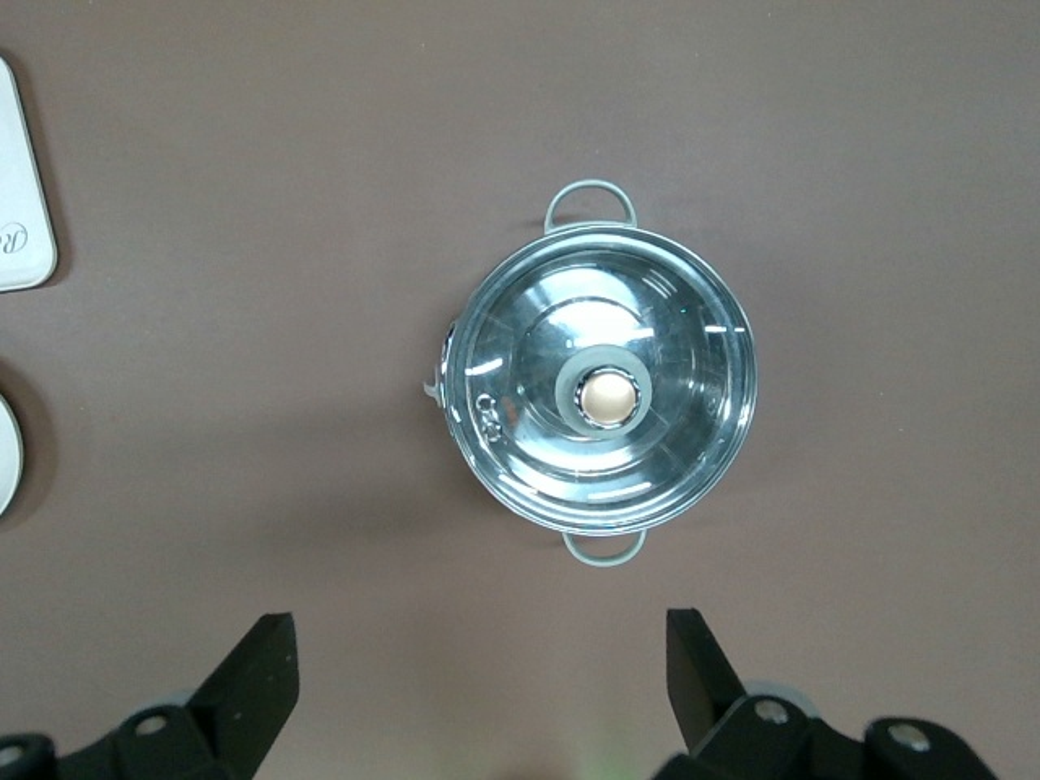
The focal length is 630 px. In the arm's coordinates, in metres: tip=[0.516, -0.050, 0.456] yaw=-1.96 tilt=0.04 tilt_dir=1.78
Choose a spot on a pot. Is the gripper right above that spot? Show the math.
Pot: at (602, 395)
Where the gripper would land: (521, 399)
Gap right in the image ~ 0.060 m
Gap up in the image ~ 0.018 m
Image right, in the arm's axes = (cos(yaw), sin(yaw)) = (cos(-1.96), sin(-1.96)) = (-0.379, -0.925)
Image up, in the arm's axes = (-sin(yaw), cos(yaw)) = (0.925, -0.379)
Move = gap right * image right + gap up * image up = 0.060 * (-0.379, -0.925) + 0.018 * (0.925, -0.379) = (-0.006, -0.062) m
New position = tip + move = (0.516, -0.050) + (-0.006, -0.062) = (0.510, -0.112) m
Length of the move = sqrt((-0.006)**2 + (-0.062)**2) = 0.062 m
Lined up (within 0.02 m)? 0.062 >= 0.02, so no
